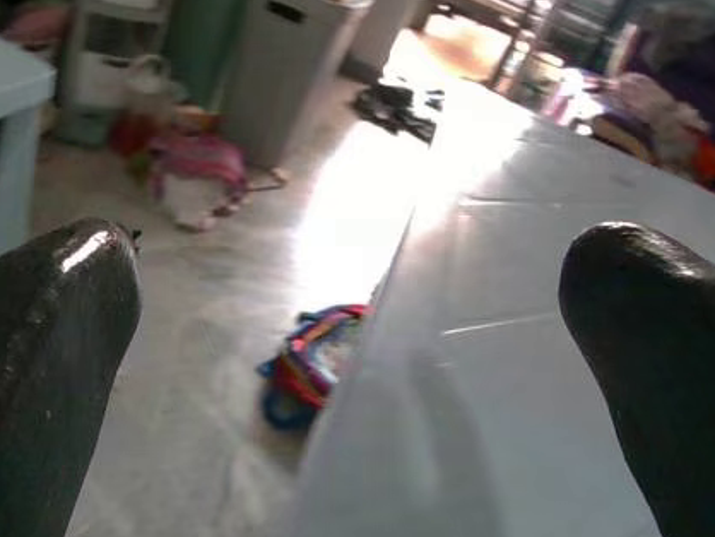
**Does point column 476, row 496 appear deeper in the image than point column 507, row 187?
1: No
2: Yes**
1

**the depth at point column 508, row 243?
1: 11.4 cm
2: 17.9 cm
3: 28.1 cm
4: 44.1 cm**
4

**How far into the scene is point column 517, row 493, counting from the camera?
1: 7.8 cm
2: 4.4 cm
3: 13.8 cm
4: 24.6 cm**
4

